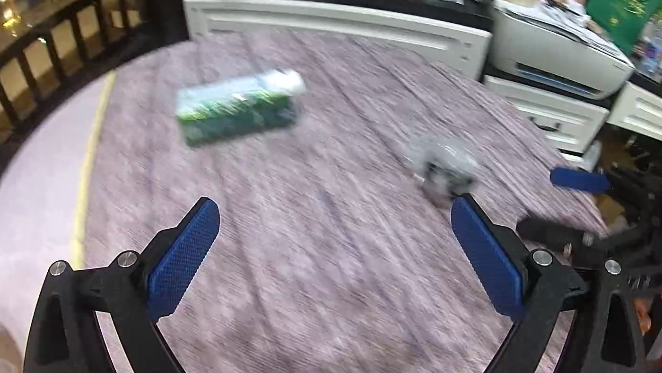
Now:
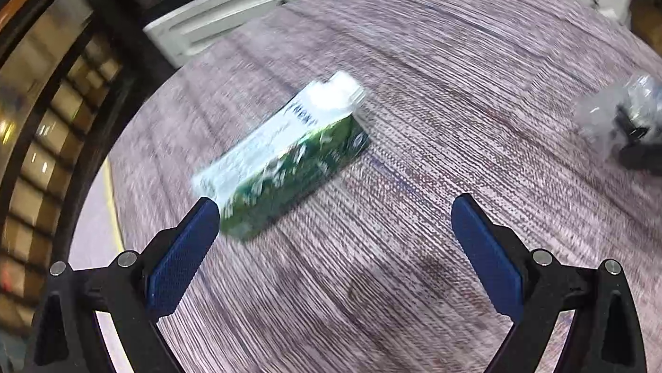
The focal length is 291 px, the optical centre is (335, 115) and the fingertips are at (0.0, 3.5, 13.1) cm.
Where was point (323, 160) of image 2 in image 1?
[261, 114]
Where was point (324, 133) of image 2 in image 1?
[268, 97]
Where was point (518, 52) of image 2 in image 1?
[427, 113]
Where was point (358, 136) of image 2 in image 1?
[287, 111]
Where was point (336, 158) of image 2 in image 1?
[269, 118]
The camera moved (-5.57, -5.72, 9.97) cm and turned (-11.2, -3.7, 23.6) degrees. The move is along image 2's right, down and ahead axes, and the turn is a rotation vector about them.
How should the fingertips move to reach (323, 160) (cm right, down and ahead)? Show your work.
Match in image 1: (261, 114)
Lens distortion: small
Without the rotation = (261, 114) rotated by (11.2, 3.7, -23.6) degrees = (274, 84)
Shift in y = 84 − 160 = -76 px
Pixels from centre = 84 − 115 = -31 px
Depth = (focal length × move down − pixels from centre × move ahead) ÷ shift = (291 × (-5.72) − (-31) × 9.97) ÷ (-76) = (-1664.52 − (-309.07)) ÷ (-76) = -1355.45 ÷ (-76) = 17.8 cm
Right of the camera = (x − centre x) × depth ÷ focal length = (323 − 335) × 17.8 ÷ 291 = -0.7 cm
Down from the camera = (y − centre y) × depth ÷ focal length = (160 − 115) × 17.8 ÷ 291 = 2.8 cm
From the fingertips = (right, down, depth) − fingertips = (-0.7, 2.8, 17.8) − (0.0, 3.5, 13.1) = (-0.7, -0.7, 4.7) cm
Between the fingers? no
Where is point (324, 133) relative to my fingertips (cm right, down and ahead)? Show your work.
Match in image 1: (268, 97)
Lens distortion: small
Without the rotation = (268, 97) rotated by (11.2, 3.7, -23.6) degrees = (273, 66)
Shift in y = 66 − 133 = -67 px
Pixels from centre = 66 − 115 = -49 px
Depth = (focal length × move down − pixels from centre × move ahead) ÷ shift = (291 × (-5.72) − (-49) × 9.97) ÷ (-67) = (-1664.52 − (-488.53)) ÷ (-67) = -1175.99 ÷ (-67) = 17.6 cm
Right of the camera = (x − centre x) × depth ÷ focal length = (324 − 335) × 17.6 ÷ 291 = -0.7 cm
Down from the camera = (y − centre y) × depth ÷ focal length = (133 − 115) × 17.6 ÷ 291 = 1.1 cm
From the fingertips = (right, down, depth) − fingertips = (-0.7, 1.1, 17.6) − (0.0, 3.5, 13.1) = (-0.7, -2.4, 4.5) cm
Between the fingers? no
